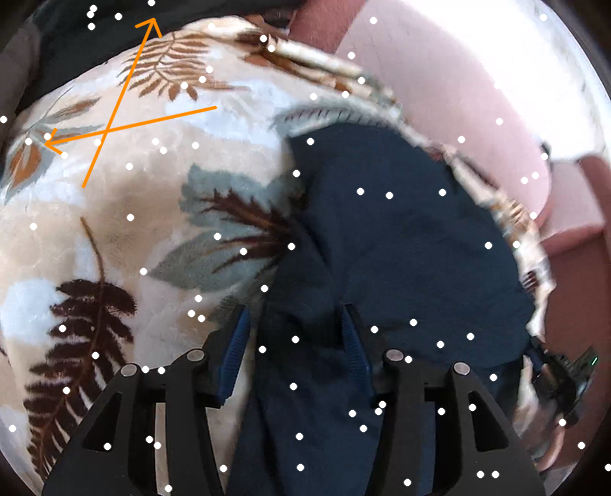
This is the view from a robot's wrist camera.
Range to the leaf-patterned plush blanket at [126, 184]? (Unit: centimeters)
11.5
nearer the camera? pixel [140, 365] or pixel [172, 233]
pixel [140, 365]
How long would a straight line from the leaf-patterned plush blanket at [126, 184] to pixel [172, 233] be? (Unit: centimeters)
4.8
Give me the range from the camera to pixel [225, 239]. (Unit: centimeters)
13.3
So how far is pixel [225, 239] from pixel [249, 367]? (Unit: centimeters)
7.2
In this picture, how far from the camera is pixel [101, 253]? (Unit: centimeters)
9.8
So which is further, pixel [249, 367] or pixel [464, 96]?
pixel [464, 96]
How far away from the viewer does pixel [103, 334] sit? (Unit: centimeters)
8.6
